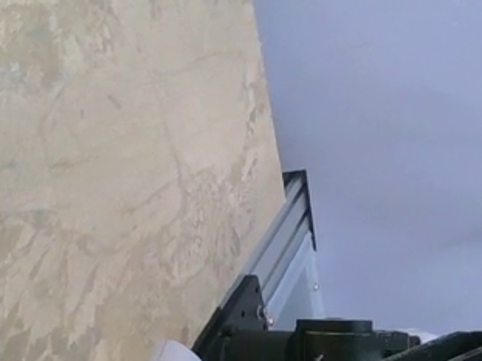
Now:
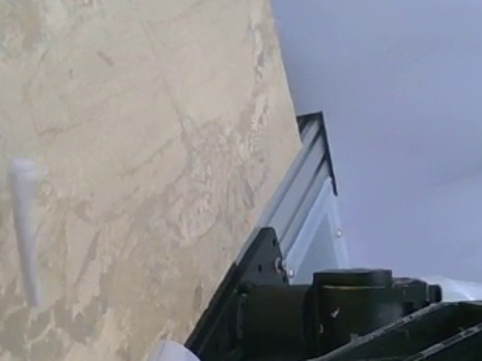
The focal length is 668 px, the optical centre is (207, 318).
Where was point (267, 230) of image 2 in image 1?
[251, 277]
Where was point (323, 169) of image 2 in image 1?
[304, 224]
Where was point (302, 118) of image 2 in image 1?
[287, 174]
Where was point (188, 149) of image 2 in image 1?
[183, 194]
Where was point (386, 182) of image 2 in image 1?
[364, 240]
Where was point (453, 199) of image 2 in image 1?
[426, 260]
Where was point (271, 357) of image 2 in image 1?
out of view
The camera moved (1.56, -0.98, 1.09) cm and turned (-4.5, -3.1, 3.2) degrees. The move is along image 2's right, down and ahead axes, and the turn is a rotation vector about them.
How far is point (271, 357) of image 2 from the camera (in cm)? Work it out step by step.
In image 1: out of view, so can't triangulate
Depth ≈ 50.2 cm
